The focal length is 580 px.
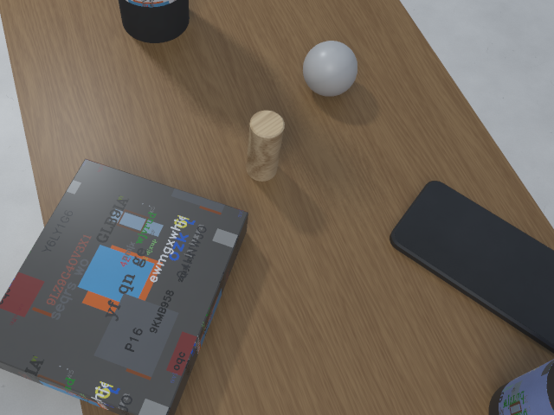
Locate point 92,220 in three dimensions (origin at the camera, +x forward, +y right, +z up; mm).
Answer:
(376, -122, -9)

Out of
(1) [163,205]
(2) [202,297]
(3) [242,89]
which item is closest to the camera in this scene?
(2) [202,297]

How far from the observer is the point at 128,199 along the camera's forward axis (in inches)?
15.22

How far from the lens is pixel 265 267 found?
1.329ft

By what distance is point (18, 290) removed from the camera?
0.348 meters

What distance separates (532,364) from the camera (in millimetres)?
390

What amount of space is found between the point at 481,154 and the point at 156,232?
26.6 cm

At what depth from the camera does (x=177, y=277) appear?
363 millimetres

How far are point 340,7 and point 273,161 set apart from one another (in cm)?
20.4

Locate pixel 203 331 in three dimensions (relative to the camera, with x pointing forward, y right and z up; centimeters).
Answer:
(36.1, -4.6, -7.8)

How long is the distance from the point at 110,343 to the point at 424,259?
0.219 metres

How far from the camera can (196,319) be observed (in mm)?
350

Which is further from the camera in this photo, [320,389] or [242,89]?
[242,89]

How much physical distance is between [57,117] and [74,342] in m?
0.199

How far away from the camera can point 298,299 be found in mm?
396

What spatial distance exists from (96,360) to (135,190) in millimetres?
117

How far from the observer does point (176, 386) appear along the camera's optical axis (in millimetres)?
330

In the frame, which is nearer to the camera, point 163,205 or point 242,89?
point 163,205

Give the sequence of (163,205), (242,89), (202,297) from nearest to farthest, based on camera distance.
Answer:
(202,297) → (163,205) → (242,89)

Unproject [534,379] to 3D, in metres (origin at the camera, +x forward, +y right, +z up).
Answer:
(0.325, 0.140, -0.094)

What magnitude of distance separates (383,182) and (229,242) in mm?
139

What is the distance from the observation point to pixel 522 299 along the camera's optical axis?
0.403 m
